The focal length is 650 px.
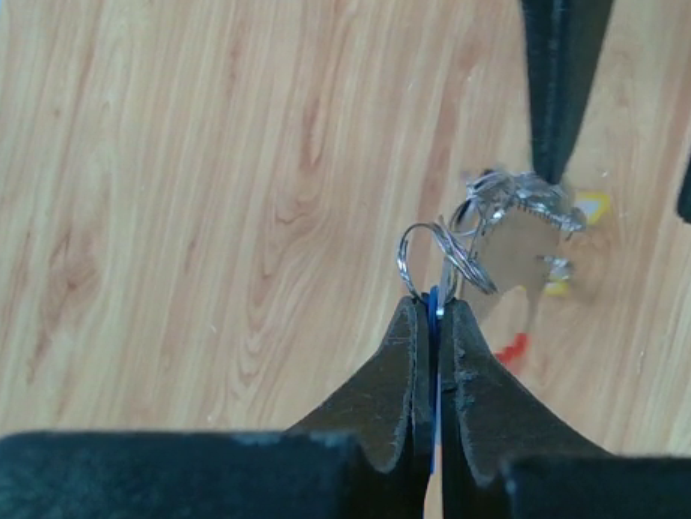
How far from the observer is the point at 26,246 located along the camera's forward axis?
0.578m

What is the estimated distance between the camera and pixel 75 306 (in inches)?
21.63

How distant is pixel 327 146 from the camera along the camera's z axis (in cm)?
45.1

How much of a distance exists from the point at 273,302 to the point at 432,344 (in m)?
0.354

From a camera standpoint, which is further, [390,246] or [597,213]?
[390,246]

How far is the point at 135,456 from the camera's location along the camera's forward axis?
3.5 centimetres

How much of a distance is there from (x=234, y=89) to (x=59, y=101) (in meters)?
0.174

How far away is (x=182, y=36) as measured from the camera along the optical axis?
1.683 feet

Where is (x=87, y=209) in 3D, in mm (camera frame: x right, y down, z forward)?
(-202, -41, 549)

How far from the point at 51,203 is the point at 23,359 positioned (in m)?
0.130

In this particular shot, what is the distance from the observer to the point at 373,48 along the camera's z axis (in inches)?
17.25

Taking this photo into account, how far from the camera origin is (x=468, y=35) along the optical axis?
16.04 inches

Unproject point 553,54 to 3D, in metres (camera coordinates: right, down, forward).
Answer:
(0.038, -0.038, 0.114)

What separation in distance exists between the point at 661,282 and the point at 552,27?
283 mm

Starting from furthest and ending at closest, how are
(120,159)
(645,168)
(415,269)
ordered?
(120,159)
(415,269)
(645,168)

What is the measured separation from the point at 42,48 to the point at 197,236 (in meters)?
0.232

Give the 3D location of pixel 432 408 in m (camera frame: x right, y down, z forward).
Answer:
(0.012, 0.021, 0.091)

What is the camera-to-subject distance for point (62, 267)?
1.831 feet

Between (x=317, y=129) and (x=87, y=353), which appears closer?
(x=317, y=129)

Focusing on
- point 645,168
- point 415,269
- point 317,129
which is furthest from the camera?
point 317,129

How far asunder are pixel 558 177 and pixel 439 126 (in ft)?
0.922

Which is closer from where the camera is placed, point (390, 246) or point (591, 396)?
point (591, 396)

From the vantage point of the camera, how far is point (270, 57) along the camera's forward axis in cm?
47.6
